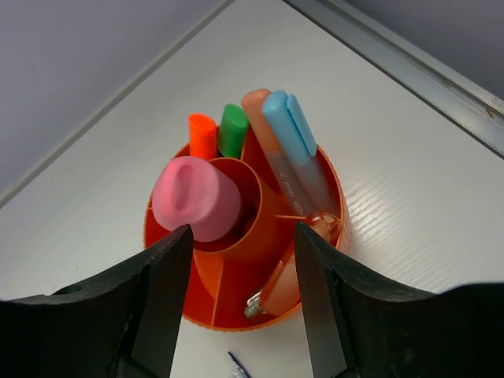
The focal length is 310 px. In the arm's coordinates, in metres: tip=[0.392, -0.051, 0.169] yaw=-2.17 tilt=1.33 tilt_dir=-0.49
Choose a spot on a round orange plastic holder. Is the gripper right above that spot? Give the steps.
Round orange plastic holder: at (230, 269)
Spot straight below the gripper: (281, 256)
Error right in the image ≈ -0.032 m
Error up in the image ≈ -0.007 m
Image right, in the arm's axes = (cos(yaw), sin(yaw)) = (cos(-2.17), sin(-2.17)) = (-0.564, -0.826)
Image up, in the arm's axes = (-sin(yaw), cos(yaw)) = (0.826, -0.564)
Move = error right × image right + error up × image up = -0.032 × (-0.564, -0.826) + (-0.007) × (0.826, -0.564) = (0.012, 0.030) m
New position = tip + move = (0.392, -0.051) + (0.012, 0.030) = (0.404, -0.021) m
Length of the move = √(0.012² + 0.030²) = 0.032 m
Lined up (within 0.02 m)? 0.032 ≥ 0.02, so no
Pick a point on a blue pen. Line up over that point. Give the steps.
Blue pen: at (282, 112)
Spot straight below the gripper: (281, 256)
Error right in the image ≈ 0.022 m
Error up in the image ≈ 0.068 m
Image right, in the arm's axes = (cos(yaw), sin(yaw)) = (cos(-2.17), sin(-2.17)) = (-0.564, -0.826)
Image up, in the arm's axes = (-sin(yaw), cos(yaw)) = (0.826, -0.564)
Move = error right × image right + error up × image up = 0.022 × (-0.564, -0.826) + 0.068 × (0.826, -0.564) = (0.044, -0.057) m
New position = tip + move = (0.392, -0.051) + (0.044, -0.057) = (0.436, -0.108) m
Length of the move = √(0.044² + (-0.057)²) = 0.072 m
Lined up already (within 0.02 m)? 0.072 ≥ 0.02, so no
